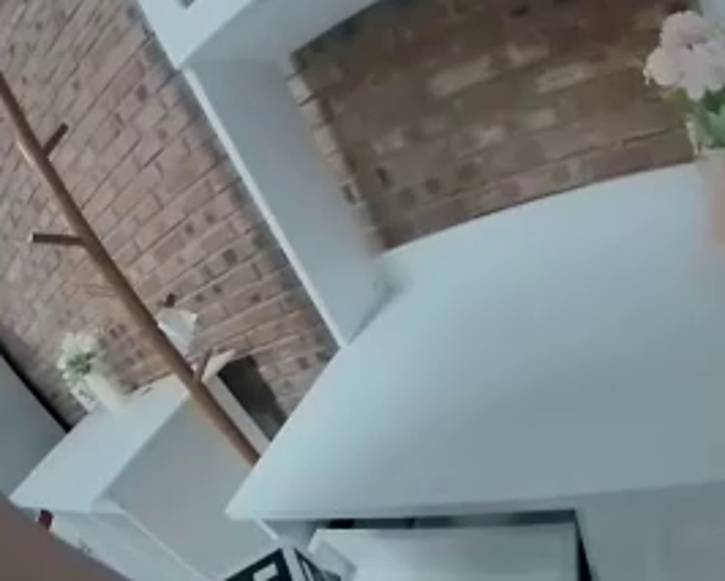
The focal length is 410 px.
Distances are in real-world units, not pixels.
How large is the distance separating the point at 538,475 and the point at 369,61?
81.1 cm

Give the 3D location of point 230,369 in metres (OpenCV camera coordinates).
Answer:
(-0.443, 0.245, 1.358)

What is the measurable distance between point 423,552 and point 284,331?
33.62 inches

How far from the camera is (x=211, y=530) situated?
957 millimetres

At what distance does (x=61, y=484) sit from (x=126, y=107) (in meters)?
1.080

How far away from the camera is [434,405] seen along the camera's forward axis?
0.440 meters

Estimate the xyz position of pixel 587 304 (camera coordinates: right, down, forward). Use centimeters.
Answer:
(27.9, 0.4, 48.6)

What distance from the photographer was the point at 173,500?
0.913 meters

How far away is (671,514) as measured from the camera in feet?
0.733

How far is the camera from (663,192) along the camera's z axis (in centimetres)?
63.1

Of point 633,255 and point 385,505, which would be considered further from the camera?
point 633,255

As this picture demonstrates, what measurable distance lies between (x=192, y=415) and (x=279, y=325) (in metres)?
0.346

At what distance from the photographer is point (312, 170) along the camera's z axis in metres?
0.800

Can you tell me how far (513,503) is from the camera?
0.891 feet

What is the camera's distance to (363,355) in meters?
0.652

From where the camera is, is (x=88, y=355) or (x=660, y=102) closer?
(x=660, y=102)

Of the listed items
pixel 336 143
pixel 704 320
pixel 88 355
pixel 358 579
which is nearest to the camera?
pixel 704 320

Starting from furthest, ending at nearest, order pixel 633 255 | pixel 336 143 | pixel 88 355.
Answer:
1. pixel 88 355
2. pixel 336 143
3. pixel 633 255

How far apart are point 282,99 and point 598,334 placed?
0.678 metres

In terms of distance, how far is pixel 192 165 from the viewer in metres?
1.069

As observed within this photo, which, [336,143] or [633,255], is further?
[336,143]

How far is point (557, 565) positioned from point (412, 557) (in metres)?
0.182

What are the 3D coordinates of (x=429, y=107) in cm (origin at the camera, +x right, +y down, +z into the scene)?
(12.0, -35.8, 82.2)
